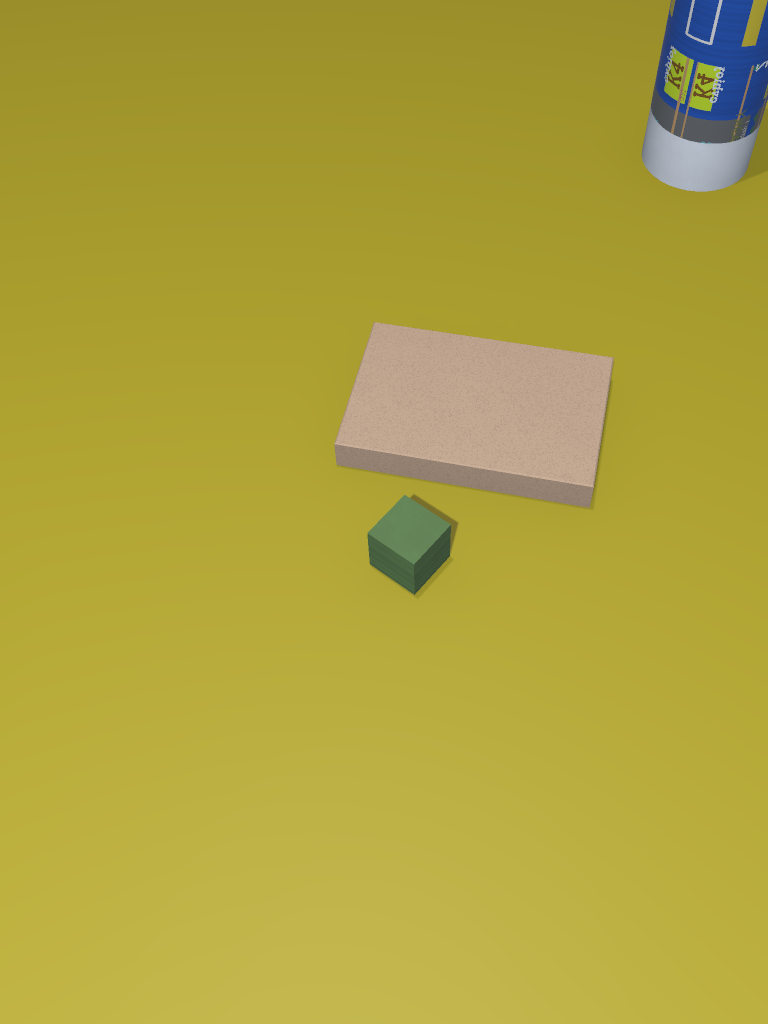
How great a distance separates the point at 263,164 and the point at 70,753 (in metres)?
0.46

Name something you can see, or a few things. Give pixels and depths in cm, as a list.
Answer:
- box [477,413]: 63.2 cm

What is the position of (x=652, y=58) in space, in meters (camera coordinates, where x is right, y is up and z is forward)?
(0.212, 0.358, 0.857)

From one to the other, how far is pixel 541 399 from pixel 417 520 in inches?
4.62

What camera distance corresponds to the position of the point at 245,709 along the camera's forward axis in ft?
1.82

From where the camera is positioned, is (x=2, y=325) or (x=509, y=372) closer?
(x=509, y=372)

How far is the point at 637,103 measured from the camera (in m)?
0.83

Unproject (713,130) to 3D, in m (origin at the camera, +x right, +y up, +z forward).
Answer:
(0.220, 0.255, 0.725)

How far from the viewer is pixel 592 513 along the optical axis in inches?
24.26

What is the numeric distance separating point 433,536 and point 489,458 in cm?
6.8

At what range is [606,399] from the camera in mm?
635

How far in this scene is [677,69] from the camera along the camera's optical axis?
27.83 inches

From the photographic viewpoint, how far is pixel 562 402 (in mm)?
635

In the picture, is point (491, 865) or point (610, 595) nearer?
point (491, 865)

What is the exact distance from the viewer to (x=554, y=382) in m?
0.64

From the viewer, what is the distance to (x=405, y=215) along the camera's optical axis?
763 mm

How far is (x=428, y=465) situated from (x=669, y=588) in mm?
149

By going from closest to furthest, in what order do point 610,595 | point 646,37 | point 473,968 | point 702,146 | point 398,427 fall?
point 473,968
point 610,595
point 398,427
point 702,146
point 646,37
